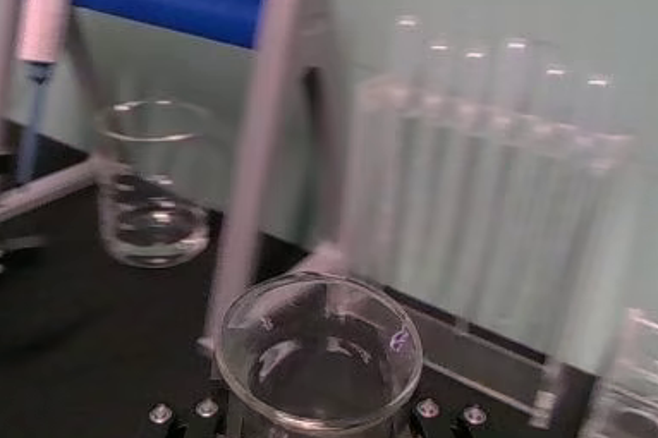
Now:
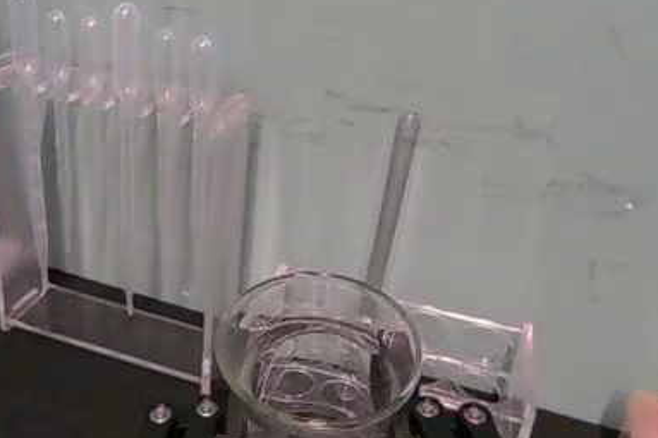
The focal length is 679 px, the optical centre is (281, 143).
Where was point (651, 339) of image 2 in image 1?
out of view
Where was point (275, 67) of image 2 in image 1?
[651, 108]
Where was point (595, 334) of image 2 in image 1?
out of view
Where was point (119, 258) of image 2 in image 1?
[441, 277]
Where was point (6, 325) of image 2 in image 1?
hidden
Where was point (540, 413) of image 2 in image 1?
out of view
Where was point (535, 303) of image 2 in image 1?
out of view
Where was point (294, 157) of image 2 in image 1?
out of view
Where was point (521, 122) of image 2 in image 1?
out of view
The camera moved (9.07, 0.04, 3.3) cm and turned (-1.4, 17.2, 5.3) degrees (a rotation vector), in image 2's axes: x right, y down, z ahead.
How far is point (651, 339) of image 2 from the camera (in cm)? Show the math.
Same point in image 1: out of view, so can't triangulate
Depth: about 39.0 cm
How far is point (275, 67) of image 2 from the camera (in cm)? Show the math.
Same point in image 1: (651, 108)
Lens distortion: small
With the camera's turn undone = (651, 108) rotated by (1.4, -17.2, -5.3) degrees = (414, 74)
Parallax in x = 414 - 275 = 139 px
Pixels from centre = 414 - 281 = 133 px
Depth = (focal length * move right - pixels from centre * move ahead) / parallax = (679 * 9.07 - 133 * 3.3) / 139 = (6158.53 - 438.9) / 139 = 5719.63 / 139 = 41.1 cm
